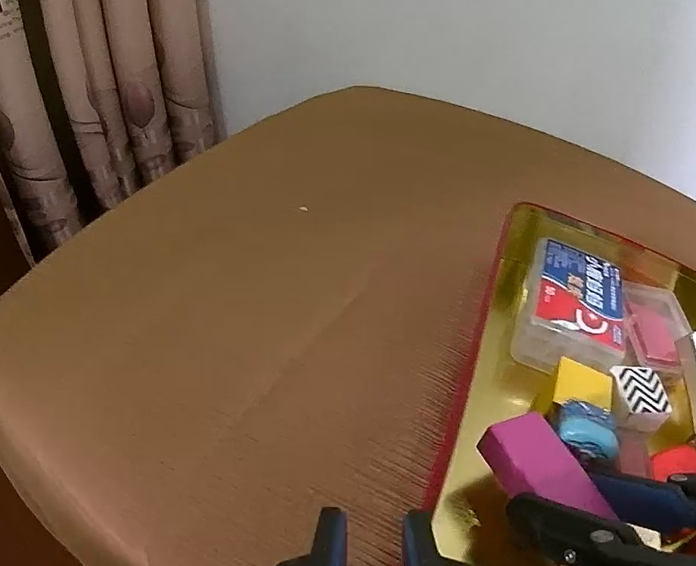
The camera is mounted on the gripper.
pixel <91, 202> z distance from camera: 72.7 cm
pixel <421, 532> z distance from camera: 9.7 cm
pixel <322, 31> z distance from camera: 63.4 cm
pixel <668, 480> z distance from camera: 12.9 cm
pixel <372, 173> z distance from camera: 41.7 cm
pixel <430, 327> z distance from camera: 27.1 cm
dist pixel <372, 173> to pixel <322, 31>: 36.5 cm
